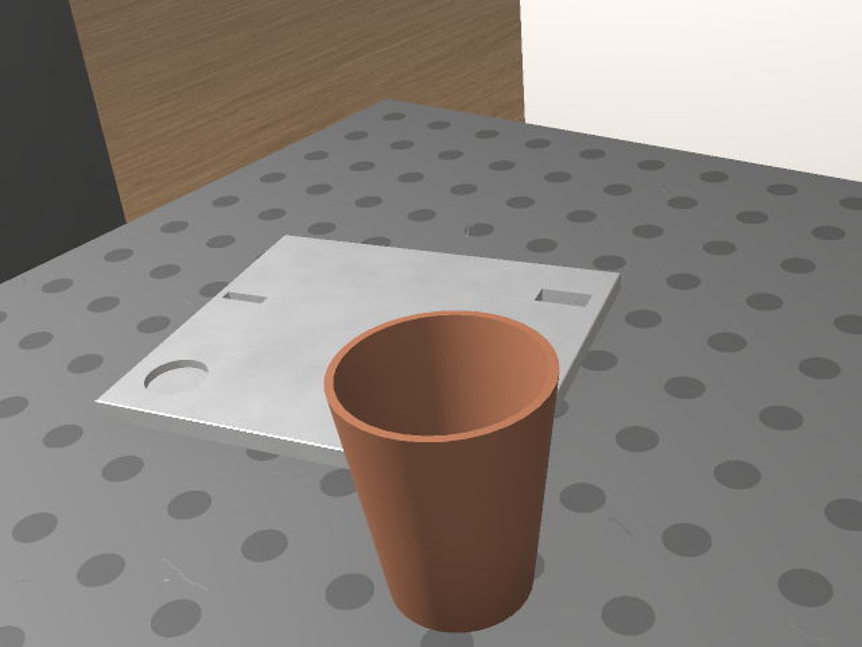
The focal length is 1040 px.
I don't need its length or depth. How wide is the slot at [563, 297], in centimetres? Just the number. 1.2
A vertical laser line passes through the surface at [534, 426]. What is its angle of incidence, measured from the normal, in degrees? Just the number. 83
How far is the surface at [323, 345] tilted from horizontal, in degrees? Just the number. 0
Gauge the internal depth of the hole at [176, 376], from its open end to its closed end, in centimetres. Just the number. 0.5
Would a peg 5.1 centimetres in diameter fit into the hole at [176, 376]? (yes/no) no
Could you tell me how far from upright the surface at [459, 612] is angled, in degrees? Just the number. 7
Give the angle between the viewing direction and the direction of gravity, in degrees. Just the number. 59
